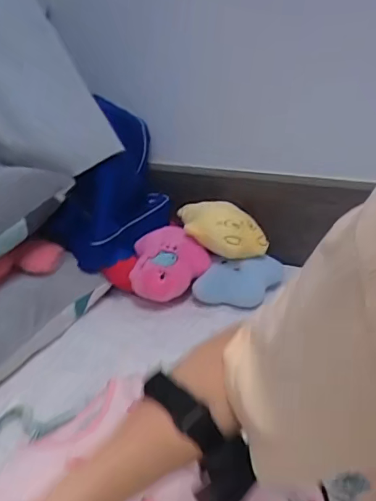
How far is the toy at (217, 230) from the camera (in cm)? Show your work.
Endpoints: (186, 204), (264, 255)
True span ≈ 21.7 cm
Span in the image = √((264 − 186)² + (255 − 204)²) = 93 px
Focal length ≈ 460 px
Depth = focal length × true span ÷ span in the image = 460 × 21.7 ÷ 93 = 107.3 cm
